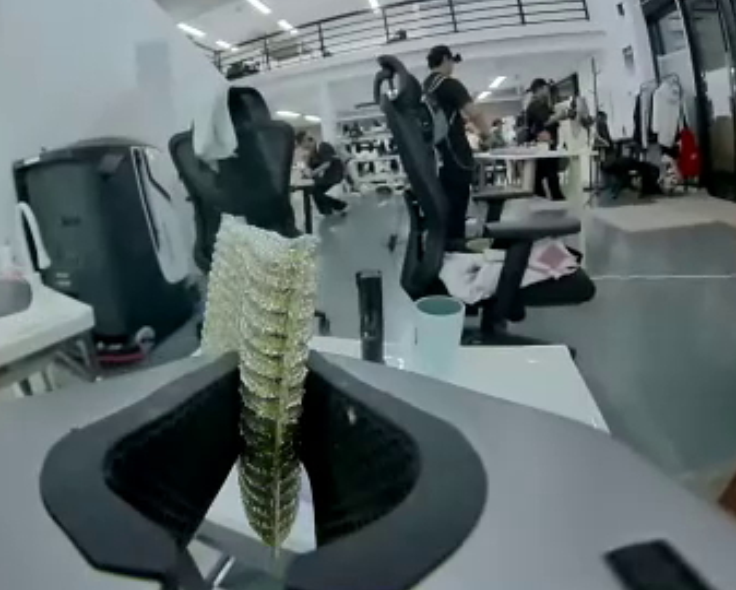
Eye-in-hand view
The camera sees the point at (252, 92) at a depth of 39.9in.
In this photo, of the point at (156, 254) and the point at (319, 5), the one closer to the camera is the point at (156, 254).
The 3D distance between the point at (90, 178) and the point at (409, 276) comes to 52.4in.
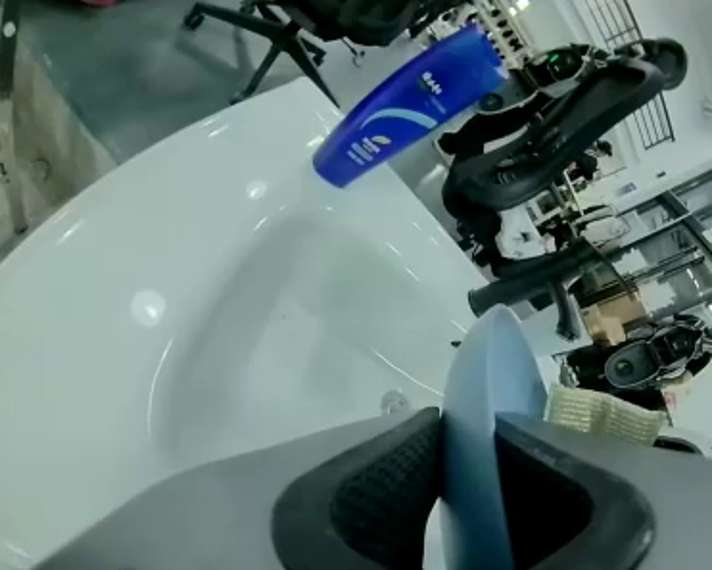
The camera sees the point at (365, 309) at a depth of 13.3in.
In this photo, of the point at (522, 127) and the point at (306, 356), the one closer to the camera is the point at (306, 356).
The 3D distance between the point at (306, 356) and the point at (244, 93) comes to 35.6in.
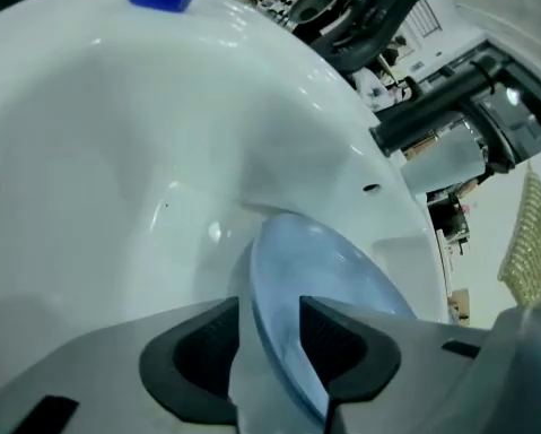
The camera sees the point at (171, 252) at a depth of 4.7in.
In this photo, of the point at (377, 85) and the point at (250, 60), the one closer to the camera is the point at (250, 60).
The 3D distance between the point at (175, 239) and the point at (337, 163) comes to 6.4in.
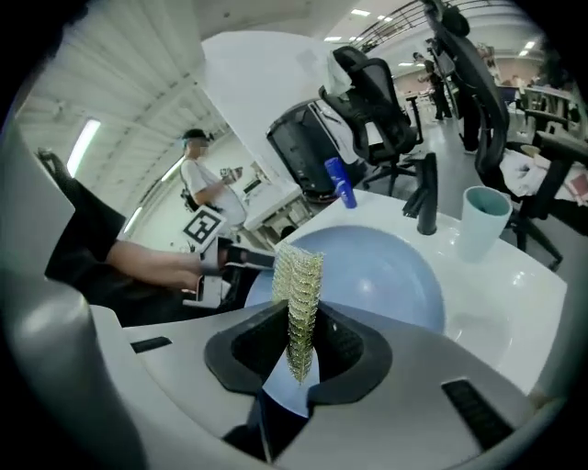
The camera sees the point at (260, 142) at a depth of 56.8in.
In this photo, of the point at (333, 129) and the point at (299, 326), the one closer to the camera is the point at (299, 326).
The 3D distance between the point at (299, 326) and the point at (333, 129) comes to 63.8in.
